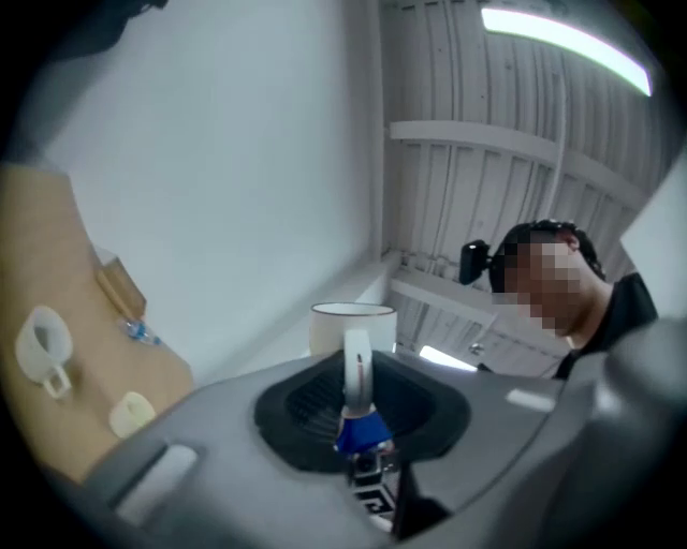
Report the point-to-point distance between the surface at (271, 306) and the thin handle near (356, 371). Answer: Around 1030 millimetres
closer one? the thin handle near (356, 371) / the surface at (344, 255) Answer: The thin handle near (356, 371)
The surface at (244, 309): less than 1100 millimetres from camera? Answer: Yep
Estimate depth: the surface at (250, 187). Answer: Around 649 millimetres
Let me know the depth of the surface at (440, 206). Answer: Around 1468 millimetres
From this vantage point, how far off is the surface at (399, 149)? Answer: Around 1339 millimetres
